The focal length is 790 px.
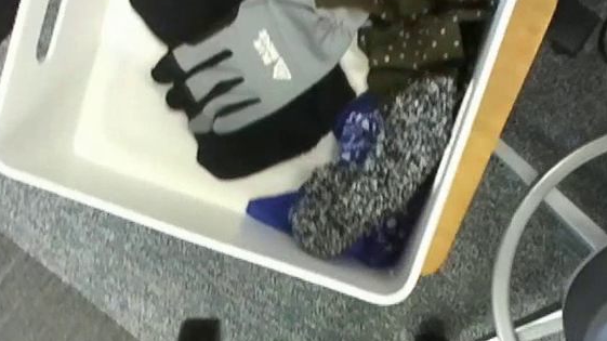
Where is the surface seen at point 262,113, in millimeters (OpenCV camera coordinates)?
(-40, -54, 762)

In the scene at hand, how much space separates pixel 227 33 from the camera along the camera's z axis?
0.755 m

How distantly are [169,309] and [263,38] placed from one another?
2.978 feet

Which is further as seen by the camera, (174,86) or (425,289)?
(425,289)

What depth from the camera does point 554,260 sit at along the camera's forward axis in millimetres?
1486

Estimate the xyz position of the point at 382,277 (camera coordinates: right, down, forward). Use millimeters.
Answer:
(69, 94, 690)

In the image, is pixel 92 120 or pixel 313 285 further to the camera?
pixel 313 285

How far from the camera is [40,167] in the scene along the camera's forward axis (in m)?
0.727

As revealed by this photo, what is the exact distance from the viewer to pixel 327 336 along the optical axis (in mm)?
1517

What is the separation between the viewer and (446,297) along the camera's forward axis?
4.929 ft

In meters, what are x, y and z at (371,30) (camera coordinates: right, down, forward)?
(0.063, -0.129, 0.758)

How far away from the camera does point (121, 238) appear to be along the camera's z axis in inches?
60.50

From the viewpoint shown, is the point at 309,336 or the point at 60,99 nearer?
the point at 60,99

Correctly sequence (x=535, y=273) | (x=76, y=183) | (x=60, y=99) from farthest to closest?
(x=535, y=273) > (x=60, y=99) > (x=76, y=183)

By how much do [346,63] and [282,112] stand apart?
76 mm

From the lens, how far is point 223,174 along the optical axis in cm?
80.9

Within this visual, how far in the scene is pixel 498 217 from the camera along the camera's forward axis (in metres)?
1.485

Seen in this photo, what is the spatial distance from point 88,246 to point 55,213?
90 millimetres

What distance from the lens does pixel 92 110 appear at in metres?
0.833

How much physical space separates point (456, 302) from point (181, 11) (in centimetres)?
92.1

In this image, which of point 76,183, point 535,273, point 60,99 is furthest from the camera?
point 535,273

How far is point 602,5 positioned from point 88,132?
3.369 feet

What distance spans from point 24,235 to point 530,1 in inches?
44.27
